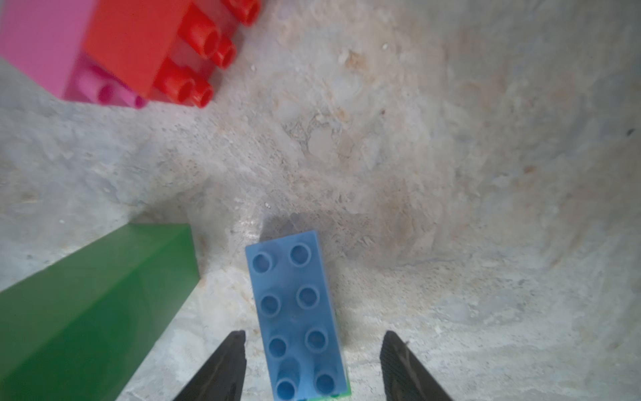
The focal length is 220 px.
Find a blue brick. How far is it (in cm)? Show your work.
Location: (295, 305)
Edges: (260, 327), (333, 312)
Span in the image = sqrt((333 - 260)**2 + (327 - 312)**2) = 75 px
Actual span ~ 3.2 cm
Depth = focal length * actual span / span in the image = 220 * 3.2 / 75 = 9.4 cm
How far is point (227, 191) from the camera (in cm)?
10.8
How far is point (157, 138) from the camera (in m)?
0.100
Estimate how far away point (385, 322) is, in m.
0.134
